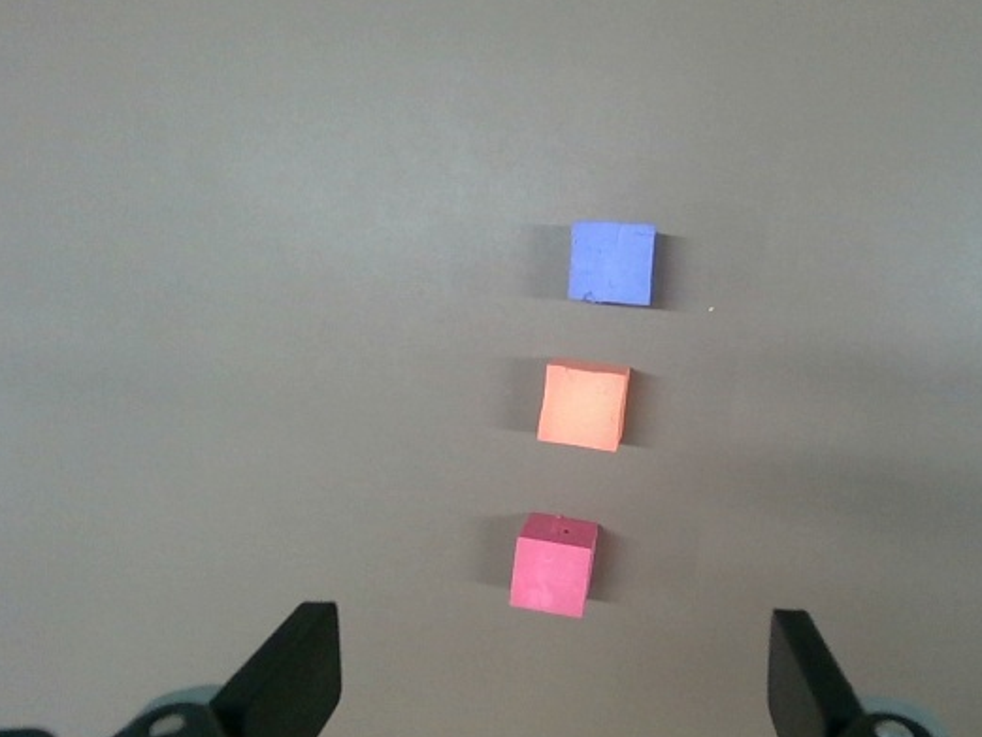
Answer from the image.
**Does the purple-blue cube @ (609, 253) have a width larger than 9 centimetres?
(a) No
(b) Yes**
a

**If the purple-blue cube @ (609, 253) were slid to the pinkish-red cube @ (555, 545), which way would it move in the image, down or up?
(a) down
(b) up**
a

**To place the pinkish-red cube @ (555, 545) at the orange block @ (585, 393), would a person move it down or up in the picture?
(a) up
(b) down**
a

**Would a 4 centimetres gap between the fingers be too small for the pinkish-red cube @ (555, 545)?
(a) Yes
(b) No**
a

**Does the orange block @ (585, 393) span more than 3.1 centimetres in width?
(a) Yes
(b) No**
a

